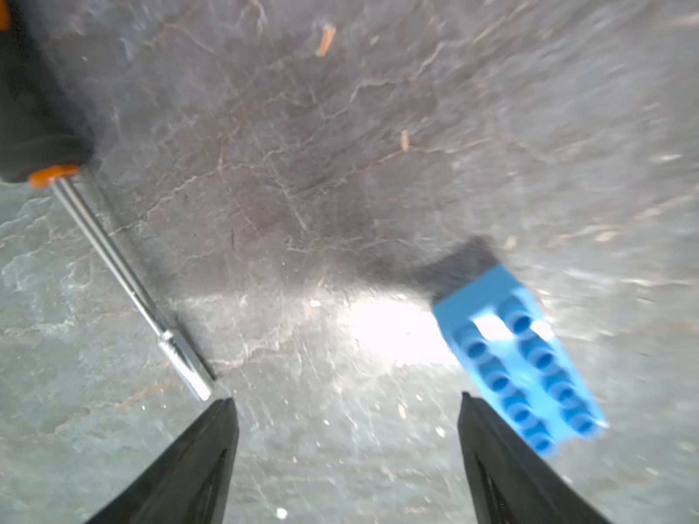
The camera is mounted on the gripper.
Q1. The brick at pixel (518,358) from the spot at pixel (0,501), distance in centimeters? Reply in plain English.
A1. Approximately 31.9 centimetres.

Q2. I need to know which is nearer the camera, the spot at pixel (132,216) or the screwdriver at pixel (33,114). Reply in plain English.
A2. Should be the screwdriver at pixel (33,114).

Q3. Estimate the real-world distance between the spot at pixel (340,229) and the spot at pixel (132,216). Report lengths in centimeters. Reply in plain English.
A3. Approximately 8.6 centimetres.

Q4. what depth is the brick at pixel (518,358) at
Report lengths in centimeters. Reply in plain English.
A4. I'd estimate 10.3 centimetres.

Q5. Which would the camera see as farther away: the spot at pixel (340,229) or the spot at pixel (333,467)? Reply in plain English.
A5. That's the spot at pixel (333,467).

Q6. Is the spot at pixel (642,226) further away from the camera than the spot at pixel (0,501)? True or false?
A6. False.

